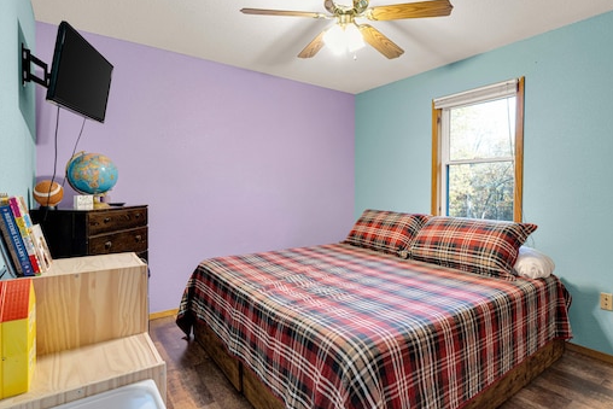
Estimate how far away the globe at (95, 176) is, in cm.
216.6
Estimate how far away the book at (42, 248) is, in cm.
123.2
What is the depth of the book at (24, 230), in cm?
110.2
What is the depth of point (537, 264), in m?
2.262
